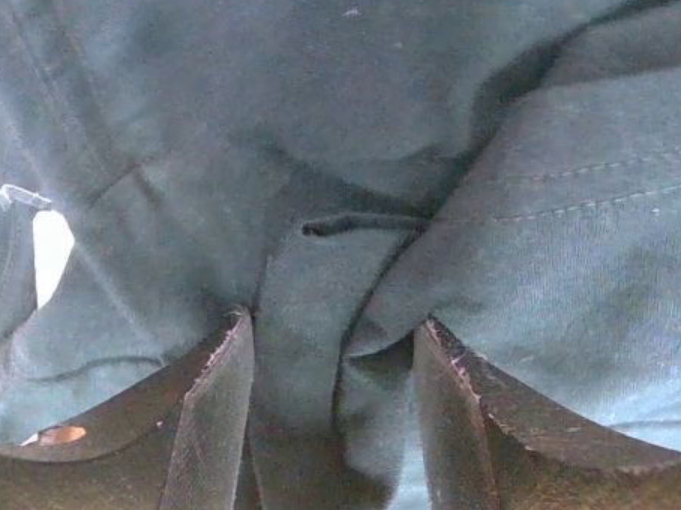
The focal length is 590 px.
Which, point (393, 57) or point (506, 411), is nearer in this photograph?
point (506, 411)

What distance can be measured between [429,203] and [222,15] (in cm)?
5.8

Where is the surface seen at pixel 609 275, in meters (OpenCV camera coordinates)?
(0.061, 0.005, 0.132)

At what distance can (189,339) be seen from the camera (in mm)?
143

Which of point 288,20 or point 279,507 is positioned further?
point 279,507

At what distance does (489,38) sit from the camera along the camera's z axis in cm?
11.4

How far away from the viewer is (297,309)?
0.139 m

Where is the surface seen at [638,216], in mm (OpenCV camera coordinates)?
(64, -8, 125)

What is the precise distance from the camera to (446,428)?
10.8 centimetres

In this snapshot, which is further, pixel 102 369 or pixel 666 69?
pixel 102 369

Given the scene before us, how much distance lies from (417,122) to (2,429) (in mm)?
144

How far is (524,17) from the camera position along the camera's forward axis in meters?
0.112

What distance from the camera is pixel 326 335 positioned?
0.143m

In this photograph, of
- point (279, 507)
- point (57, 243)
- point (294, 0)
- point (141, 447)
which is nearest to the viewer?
point (141, 447)

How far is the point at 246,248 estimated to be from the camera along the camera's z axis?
135 mm

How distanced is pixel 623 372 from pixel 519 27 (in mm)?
83

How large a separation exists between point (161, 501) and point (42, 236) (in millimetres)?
88

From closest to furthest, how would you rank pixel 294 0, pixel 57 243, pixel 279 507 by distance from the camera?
pixel 294 0 < pixel 57 243 < pixel 279 507

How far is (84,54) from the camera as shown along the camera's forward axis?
0.115 meters

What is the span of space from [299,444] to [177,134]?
88 millimetres

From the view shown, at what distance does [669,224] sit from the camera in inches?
5.00

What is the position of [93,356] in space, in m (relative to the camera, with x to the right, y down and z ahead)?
(-0.063, 0.026, 0.148)

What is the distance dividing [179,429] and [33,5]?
84 mm
